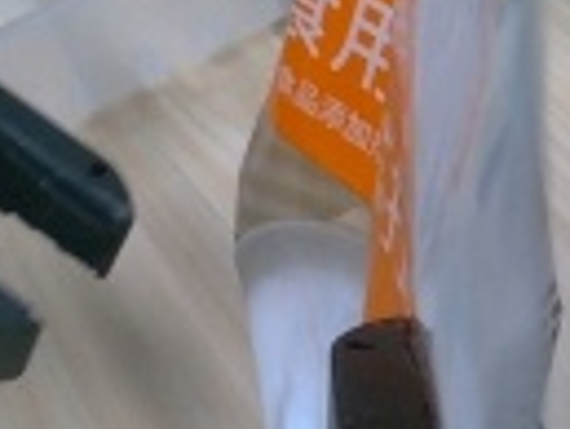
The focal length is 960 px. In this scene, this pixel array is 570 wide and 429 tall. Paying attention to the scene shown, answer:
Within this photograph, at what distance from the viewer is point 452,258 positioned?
8.5 cm

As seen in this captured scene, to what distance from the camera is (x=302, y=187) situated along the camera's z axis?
0.17 meters

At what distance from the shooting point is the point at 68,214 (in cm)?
17.9

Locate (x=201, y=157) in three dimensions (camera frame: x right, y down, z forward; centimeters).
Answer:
(-2.7, -1.8, 32.0)

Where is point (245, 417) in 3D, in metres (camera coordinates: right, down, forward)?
(-0.010, 0.053, 0.246)

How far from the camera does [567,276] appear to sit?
0.857 ft

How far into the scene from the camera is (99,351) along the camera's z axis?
270 millimetres

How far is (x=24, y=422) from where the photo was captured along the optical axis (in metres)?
0.26

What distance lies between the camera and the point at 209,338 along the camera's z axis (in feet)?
0.88

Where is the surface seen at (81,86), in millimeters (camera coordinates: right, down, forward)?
(-66, -41, 322)

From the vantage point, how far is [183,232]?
0.974 ft

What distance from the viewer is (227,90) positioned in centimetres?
34.1
